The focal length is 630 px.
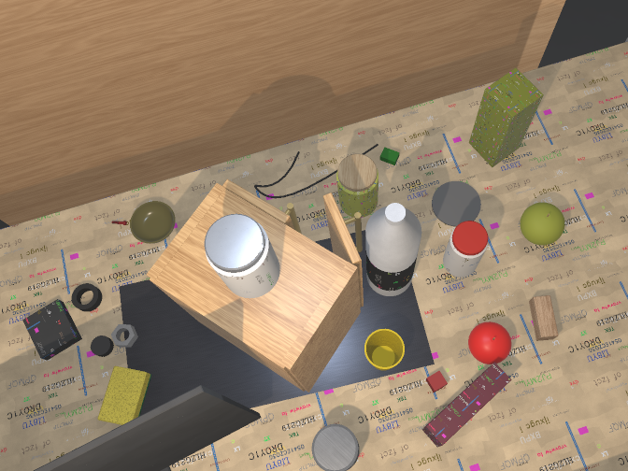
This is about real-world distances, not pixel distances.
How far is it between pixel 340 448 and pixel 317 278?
28.8cm

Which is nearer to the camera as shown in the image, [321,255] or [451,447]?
[321,255]

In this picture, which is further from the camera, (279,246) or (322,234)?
(322,234)

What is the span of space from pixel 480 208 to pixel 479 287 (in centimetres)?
16.1

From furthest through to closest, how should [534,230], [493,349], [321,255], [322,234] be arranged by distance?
[322,234]
[534,230]
[493,349]
[321,255]

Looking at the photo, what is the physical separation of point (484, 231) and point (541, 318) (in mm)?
197

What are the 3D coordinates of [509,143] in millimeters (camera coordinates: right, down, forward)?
(377, -177, 1193)

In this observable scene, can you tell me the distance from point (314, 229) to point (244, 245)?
45.7cm

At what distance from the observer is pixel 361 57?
1.560m

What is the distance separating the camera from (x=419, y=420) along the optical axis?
1.101 meters

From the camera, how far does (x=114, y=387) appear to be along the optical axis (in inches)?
44.75

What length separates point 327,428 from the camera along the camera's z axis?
1.004 m

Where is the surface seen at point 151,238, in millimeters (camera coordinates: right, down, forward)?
(-319, 6, 1258)

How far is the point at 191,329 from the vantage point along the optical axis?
3.915ft

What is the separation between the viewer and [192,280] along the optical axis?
3.040ft

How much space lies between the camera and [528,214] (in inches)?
45.27

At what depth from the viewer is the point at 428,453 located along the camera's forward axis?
1080 millimetres

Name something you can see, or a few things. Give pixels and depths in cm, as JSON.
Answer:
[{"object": "jar", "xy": [465, 249], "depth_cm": 105.6}, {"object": "block", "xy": [543, 318], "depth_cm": 110.5}, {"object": "bottle", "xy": [392, 249], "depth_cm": 95.2}]
